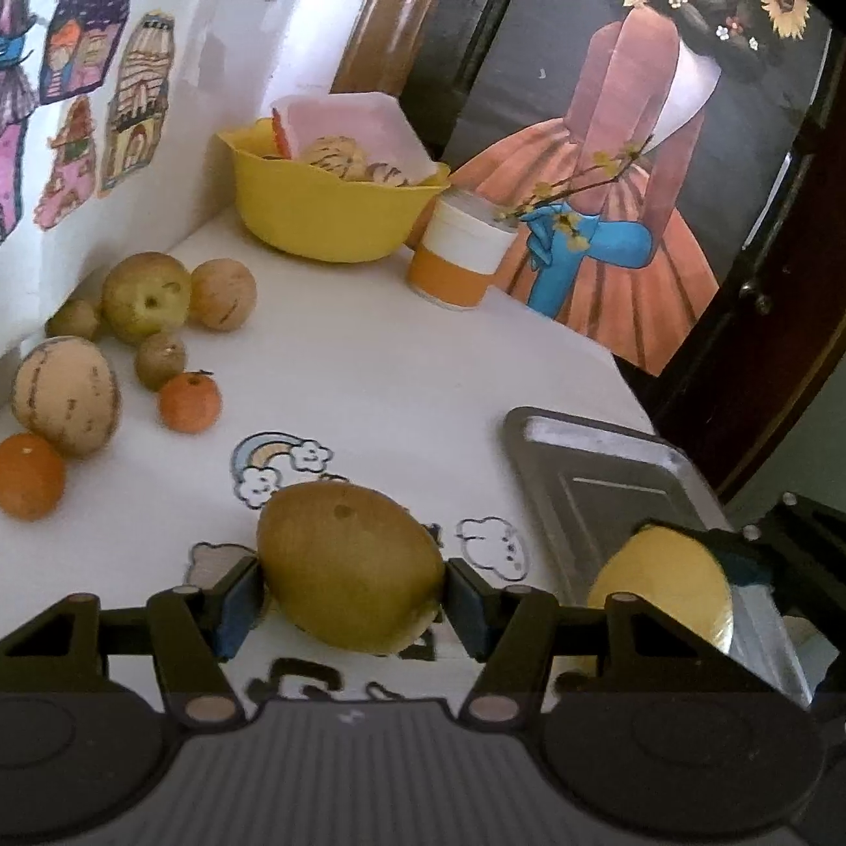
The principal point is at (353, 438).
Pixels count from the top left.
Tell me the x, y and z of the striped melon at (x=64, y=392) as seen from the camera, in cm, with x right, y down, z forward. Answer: (-10.7, -2.1, 15.7)
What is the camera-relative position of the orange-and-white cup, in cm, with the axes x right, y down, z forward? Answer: (10.2, -18.6, 39.8)
